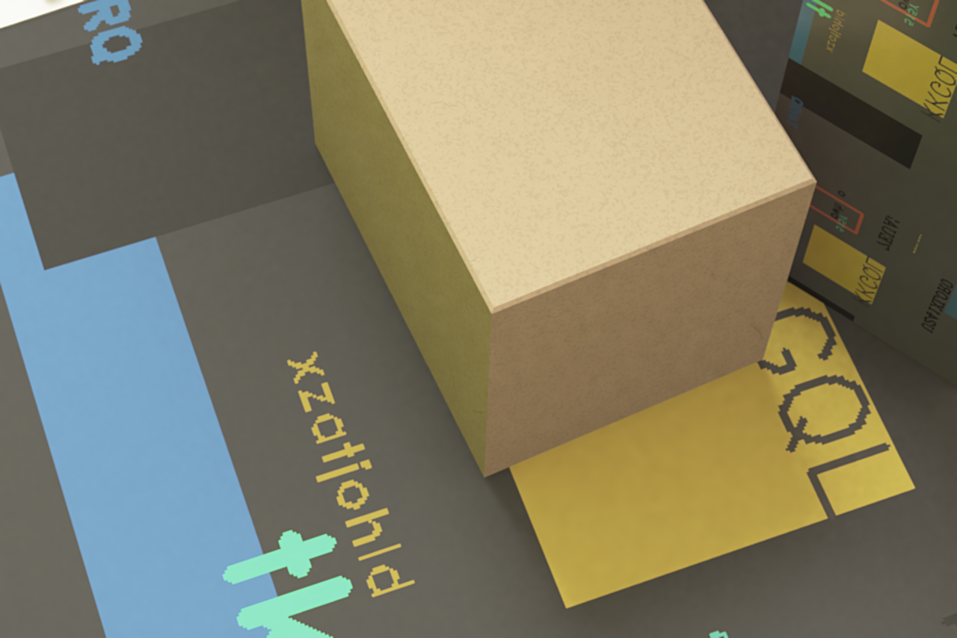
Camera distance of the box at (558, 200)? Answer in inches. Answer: 17.1
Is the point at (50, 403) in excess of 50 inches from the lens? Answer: No
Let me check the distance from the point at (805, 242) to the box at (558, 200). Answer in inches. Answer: 3.6
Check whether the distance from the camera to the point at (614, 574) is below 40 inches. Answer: Yes
